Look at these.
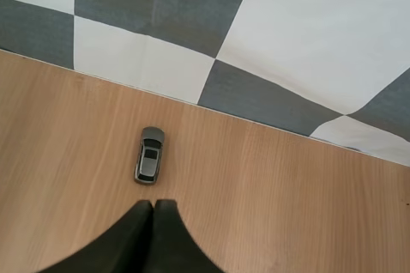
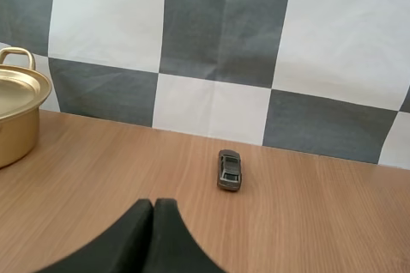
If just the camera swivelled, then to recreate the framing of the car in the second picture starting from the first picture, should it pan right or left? Left.
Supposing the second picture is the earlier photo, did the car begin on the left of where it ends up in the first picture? No.
